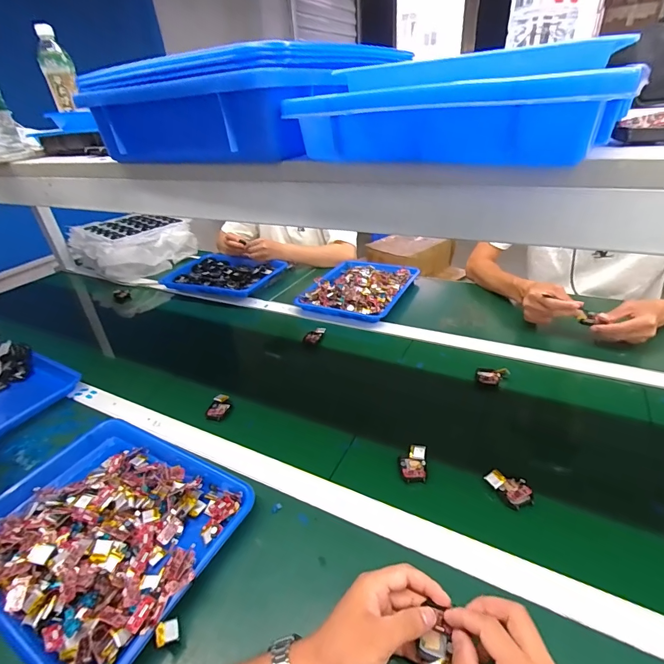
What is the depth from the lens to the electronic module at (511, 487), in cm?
49.8
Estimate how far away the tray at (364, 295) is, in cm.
99.5
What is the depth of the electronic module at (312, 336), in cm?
85.2
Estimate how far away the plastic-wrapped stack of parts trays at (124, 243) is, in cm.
136.5
